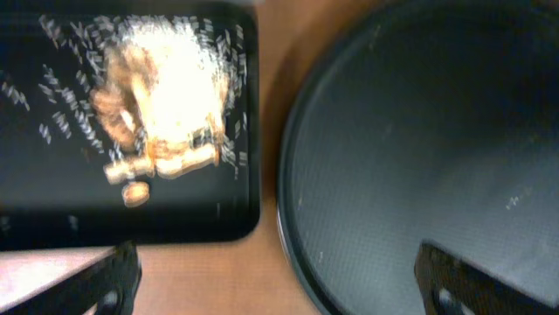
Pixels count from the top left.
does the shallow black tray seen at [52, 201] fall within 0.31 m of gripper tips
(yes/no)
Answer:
yes
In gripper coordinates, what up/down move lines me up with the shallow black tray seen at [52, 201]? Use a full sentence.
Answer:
The up/down offset of the shallow black tray seen at [52, 201] from the tool axis, in the tool frame, is 62 mm down.
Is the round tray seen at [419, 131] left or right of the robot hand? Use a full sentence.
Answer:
The round tray seen at [419, 131] is positioned to the gripper's right.
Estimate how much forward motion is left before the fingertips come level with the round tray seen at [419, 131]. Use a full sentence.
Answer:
Along where the gripper points, the separation between its tips and the round tray seen at [419, 131] is 176 mm.
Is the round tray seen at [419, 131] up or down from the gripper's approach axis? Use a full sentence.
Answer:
For pointing at the round tray seen at [419, 131], the required vertical shift in the gripper frame is down.
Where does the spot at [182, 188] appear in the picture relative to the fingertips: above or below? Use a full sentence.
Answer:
The spot at [182, 188] appears above the fingertips in the picture.
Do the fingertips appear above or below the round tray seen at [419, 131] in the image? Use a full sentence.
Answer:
The fingertips appear below the round tray seen at [419, 131] in the image.
